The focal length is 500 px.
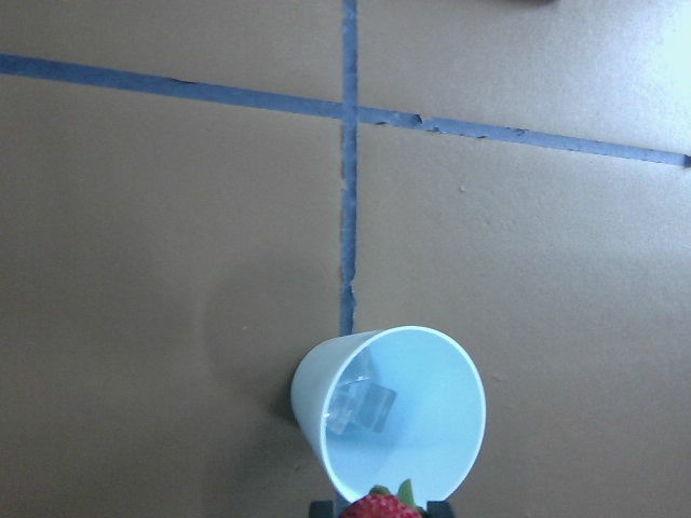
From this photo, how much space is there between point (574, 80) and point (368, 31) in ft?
0.553

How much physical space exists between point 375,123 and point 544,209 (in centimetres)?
13.9

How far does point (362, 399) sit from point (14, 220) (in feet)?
0.638

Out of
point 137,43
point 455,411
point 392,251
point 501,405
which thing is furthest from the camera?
point 501,405

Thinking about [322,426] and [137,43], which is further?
[137,43]

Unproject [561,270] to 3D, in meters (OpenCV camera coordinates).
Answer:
(0.153, 0.006, 0.355)

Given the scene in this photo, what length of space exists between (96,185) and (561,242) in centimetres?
29.8

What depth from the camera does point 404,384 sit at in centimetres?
26.4

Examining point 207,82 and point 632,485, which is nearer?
point 207,82

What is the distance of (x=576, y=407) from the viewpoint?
1.149 ft

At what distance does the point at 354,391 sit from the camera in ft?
0.910

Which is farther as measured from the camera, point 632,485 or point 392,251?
point 632,485

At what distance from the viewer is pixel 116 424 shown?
243mm

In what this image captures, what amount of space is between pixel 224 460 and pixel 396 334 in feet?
0.381

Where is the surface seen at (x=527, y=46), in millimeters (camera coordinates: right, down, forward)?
(129, -153, 357)

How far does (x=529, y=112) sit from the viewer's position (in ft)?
1.162

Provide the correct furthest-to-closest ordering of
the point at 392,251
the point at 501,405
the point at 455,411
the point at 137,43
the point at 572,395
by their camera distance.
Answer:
the point at 572,395
the point at 501,405
the point at 392,251
the point at 137,43
the point at 455,411

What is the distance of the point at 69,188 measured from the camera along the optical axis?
24.3cm

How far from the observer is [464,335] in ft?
1.052

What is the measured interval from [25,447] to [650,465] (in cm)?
40.6

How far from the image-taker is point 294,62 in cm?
29.0

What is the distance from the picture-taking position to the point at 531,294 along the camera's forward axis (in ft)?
1.126

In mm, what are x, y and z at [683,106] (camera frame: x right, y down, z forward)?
(283, -130, 418)
